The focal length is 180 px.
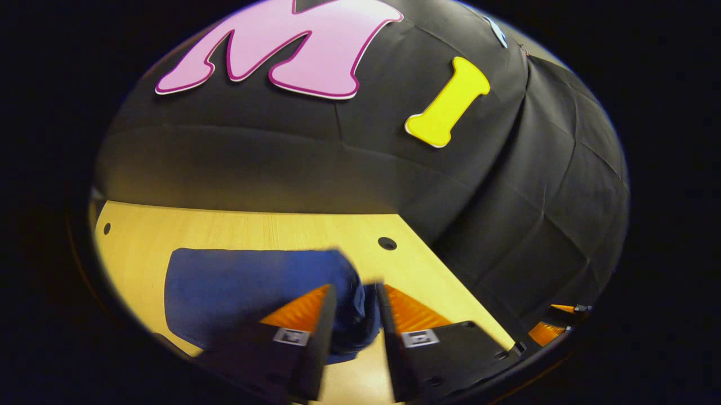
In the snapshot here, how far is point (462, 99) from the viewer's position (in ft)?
1.047

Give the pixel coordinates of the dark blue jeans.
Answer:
(242,287)

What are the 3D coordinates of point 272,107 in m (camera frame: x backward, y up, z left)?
(-0.219, 0.176, 0.137)

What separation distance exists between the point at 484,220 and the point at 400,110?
0.618m

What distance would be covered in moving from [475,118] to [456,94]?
0.414ft

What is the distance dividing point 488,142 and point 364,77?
49.8 cm

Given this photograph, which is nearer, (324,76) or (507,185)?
(324,76)

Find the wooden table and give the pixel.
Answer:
[253,225]

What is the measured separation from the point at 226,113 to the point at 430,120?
0.406 metres

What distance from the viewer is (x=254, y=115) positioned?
0.709ft

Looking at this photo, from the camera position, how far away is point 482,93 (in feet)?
1.014

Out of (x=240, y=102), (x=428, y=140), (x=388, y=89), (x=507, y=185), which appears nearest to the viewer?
(x=240, y=102)

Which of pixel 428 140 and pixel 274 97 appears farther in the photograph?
pixel 428 140

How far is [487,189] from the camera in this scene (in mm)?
605

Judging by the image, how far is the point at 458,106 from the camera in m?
0.334

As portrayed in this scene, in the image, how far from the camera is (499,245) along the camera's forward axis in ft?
1.885

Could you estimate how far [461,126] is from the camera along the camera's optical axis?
38.9 centimetres

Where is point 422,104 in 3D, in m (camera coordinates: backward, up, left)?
(-0.312, 0.246, -0.135)

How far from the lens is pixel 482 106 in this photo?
1.149 ft
